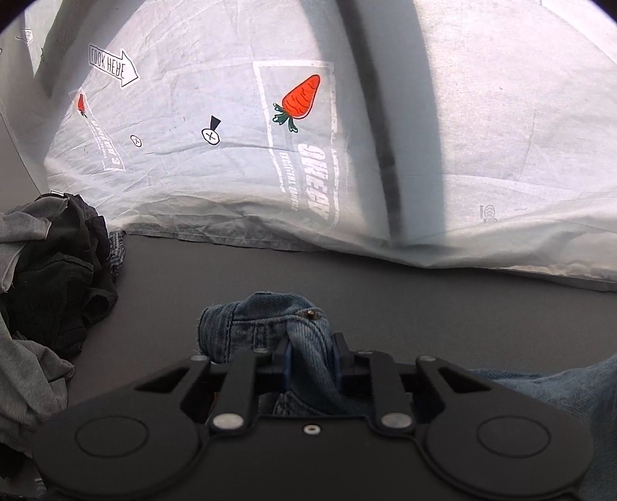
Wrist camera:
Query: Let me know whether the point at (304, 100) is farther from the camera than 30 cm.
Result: no
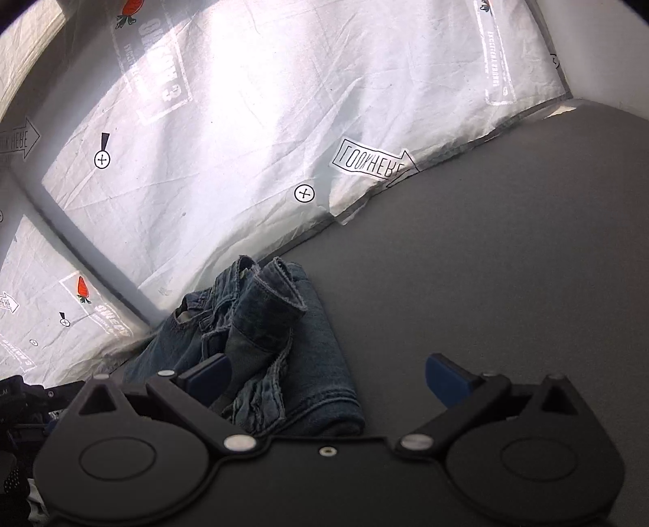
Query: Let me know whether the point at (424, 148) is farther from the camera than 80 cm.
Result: no
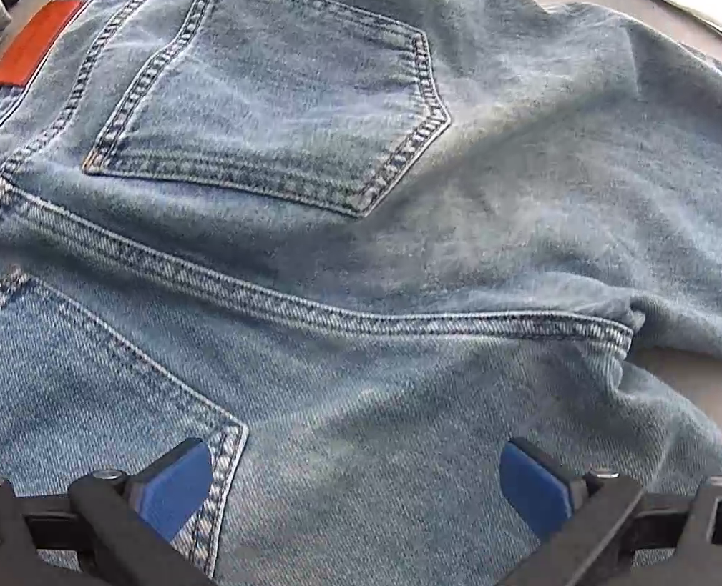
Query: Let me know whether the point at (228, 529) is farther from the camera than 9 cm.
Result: yes
